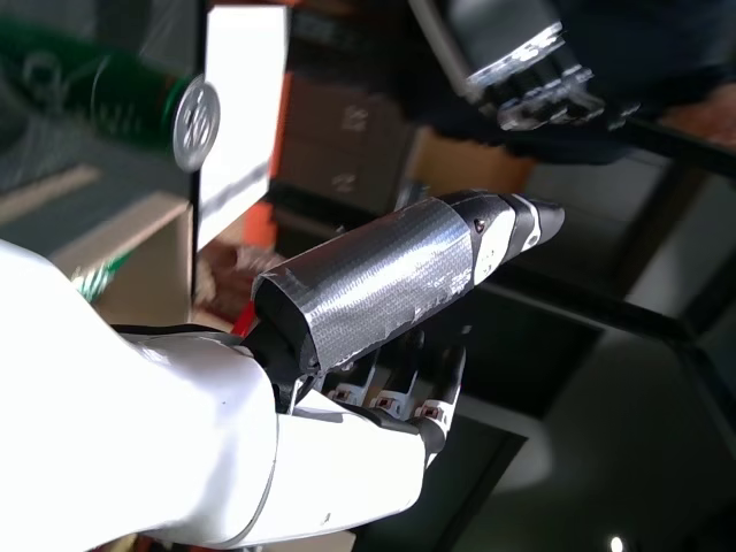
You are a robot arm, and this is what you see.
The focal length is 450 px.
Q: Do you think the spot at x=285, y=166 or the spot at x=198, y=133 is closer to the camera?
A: spot at x=198, y=133
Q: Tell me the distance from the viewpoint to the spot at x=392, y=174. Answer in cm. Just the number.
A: 256
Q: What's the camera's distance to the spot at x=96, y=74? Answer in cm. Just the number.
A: 24
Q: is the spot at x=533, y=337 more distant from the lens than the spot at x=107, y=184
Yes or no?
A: yes
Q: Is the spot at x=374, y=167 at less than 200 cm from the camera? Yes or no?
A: no
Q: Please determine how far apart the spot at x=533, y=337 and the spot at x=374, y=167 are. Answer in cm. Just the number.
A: 168
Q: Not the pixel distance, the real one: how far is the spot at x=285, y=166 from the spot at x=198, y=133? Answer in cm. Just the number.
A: 255
